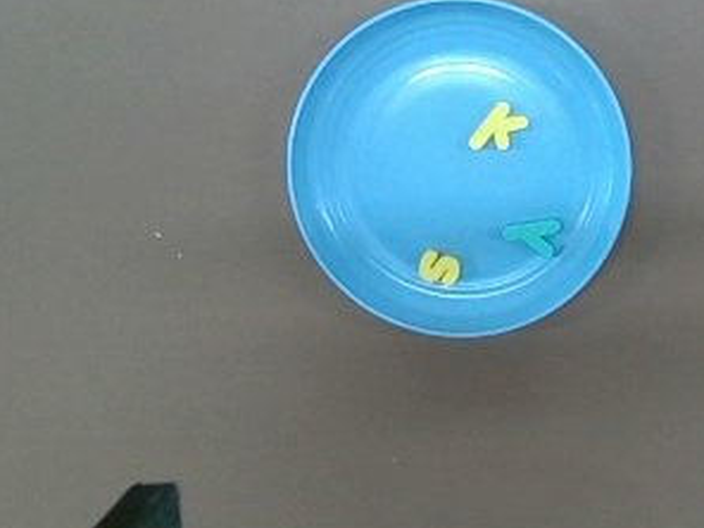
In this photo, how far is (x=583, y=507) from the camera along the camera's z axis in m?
0.584

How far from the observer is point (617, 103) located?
49.0 centimetres

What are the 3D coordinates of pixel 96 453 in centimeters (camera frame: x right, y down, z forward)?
(-15.8, 11.7, 63.8)

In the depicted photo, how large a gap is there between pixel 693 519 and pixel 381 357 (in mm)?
221

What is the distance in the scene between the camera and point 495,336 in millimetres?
568

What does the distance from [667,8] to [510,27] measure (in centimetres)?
9.3

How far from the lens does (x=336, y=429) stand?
1.976 feet

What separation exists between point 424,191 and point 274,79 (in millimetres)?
111

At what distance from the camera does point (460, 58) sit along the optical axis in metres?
0.523

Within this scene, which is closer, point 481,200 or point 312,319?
point 481,200

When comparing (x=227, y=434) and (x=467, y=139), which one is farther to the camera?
(x=227, y=434)

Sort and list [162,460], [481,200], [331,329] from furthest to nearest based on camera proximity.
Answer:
[162,460] → [331,329] → [481,200]

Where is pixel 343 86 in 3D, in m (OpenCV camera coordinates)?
(-0.004, -0.102, 0.534)

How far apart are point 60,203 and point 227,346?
0.134 metres

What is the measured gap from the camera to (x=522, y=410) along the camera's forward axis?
57.6cm

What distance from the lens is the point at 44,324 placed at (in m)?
0.622

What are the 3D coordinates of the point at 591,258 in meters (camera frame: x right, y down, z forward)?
(0.137, -0.003, 0.520)

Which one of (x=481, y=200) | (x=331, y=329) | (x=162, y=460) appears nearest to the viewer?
(x=481, y=200)

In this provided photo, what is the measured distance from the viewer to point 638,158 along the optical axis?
1.715 ft

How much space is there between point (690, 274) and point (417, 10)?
225mm

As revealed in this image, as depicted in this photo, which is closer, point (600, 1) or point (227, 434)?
point (600, 1)

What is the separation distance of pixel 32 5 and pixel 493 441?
1.258 ft

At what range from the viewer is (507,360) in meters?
0.569
